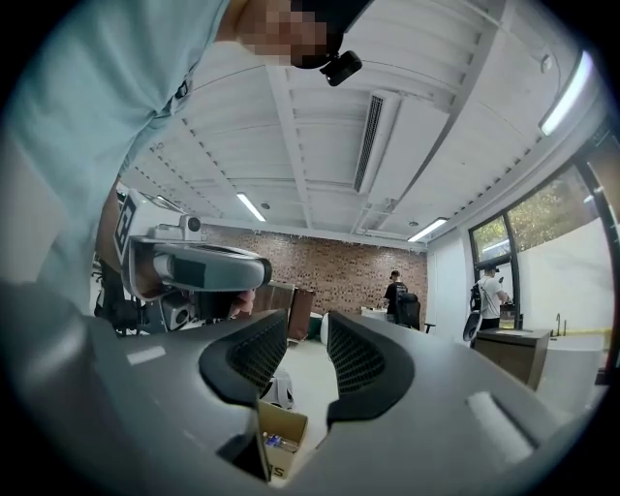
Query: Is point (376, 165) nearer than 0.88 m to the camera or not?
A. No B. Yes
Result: A.
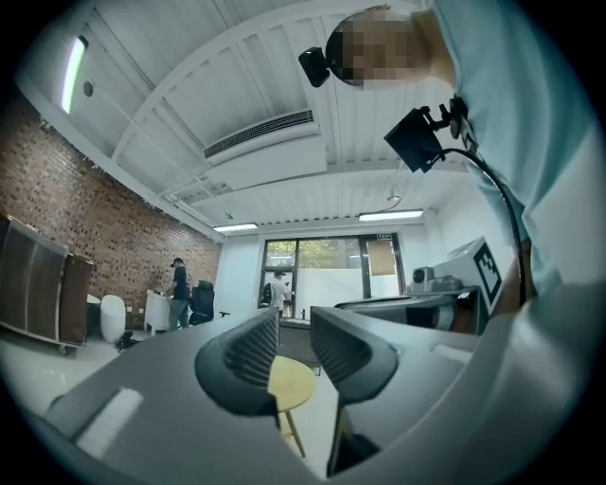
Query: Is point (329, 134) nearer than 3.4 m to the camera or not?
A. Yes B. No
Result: A.
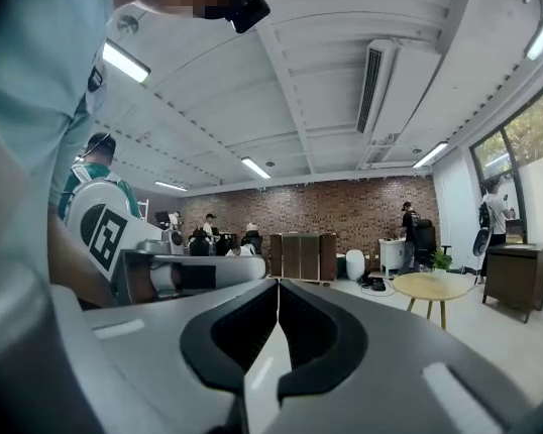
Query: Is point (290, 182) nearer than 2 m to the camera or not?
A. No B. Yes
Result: A.
